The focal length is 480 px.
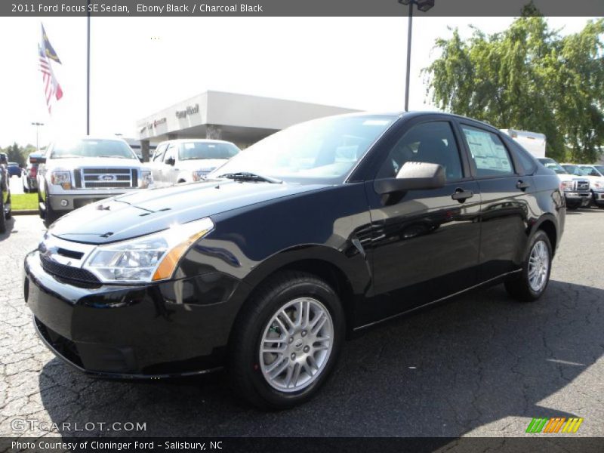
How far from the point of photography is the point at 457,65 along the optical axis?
90.2ft

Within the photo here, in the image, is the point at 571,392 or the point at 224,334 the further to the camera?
the point at 571,392

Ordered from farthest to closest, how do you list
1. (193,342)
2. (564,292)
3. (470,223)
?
(564,292), (470,223), (193,342)

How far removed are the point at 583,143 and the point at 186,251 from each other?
35169 millimetres

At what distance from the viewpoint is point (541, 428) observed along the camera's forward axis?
2416mm

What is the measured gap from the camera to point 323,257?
252cm

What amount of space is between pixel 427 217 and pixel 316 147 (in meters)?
0.91

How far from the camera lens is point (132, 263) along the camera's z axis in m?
2.16

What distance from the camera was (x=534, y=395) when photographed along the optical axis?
2.73m

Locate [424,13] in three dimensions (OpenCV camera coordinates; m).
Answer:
(3.58, -6.22, 13.88)

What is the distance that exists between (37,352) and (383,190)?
253 cm

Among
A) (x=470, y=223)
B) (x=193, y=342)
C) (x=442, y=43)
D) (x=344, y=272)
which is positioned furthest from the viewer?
(x=442, y=43)

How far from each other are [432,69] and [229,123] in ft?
43.9

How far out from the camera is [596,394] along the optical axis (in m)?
2.79

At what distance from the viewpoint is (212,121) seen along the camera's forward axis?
3138cm

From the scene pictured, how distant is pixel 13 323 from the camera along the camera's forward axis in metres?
3.69

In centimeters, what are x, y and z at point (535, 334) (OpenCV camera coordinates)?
(183, 84, 372)

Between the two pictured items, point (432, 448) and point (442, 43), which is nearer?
point (432, 448)

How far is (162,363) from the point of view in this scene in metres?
2.16

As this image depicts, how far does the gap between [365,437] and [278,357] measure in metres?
0.57

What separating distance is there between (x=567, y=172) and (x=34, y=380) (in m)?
20.2

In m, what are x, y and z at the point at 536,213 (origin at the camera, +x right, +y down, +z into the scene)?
(2.10, -0.12, 4.27)

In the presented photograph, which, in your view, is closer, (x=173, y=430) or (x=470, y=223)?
(x=173, y=430)
